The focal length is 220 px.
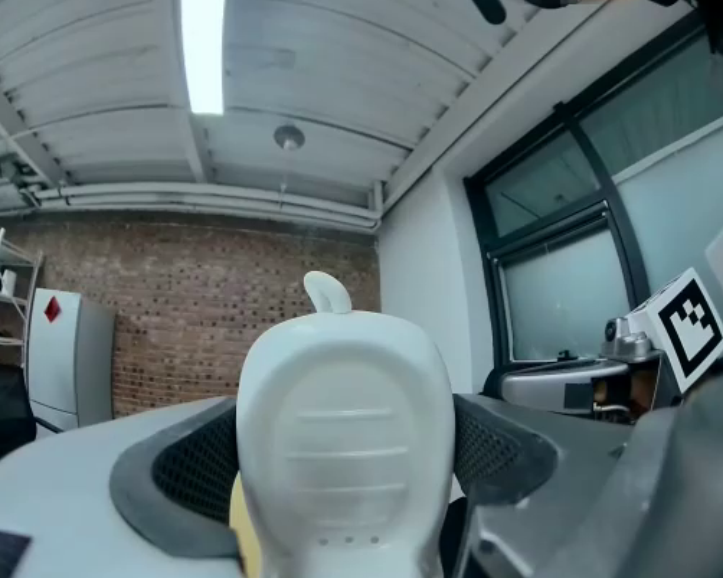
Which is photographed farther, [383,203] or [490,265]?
[383,203]

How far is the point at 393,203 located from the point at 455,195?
79.3 cm

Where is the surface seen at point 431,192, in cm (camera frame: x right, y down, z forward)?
(57.7, -78.7, 167.2)

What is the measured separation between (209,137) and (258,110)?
1.649 ft

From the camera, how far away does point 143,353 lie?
1258 mm

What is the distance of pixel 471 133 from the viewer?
1.25 m

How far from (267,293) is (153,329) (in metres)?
1.06

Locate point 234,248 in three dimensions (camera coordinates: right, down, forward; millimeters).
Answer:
(-1172, -381, 1799)

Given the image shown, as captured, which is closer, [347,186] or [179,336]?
[179,336]

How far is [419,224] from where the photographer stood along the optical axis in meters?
1.80

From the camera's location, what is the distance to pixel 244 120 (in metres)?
1.24

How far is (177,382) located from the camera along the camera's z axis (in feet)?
4.42

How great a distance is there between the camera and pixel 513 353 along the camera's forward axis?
1282 millimetres

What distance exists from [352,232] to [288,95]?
147.3 cm

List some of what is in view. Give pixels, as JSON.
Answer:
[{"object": "soap dish", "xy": [340, 474]}]

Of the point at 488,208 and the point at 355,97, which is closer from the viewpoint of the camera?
the point at 355,97

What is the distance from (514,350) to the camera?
4.208ft

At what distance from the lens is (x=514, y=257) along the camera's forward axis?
52.01 inches
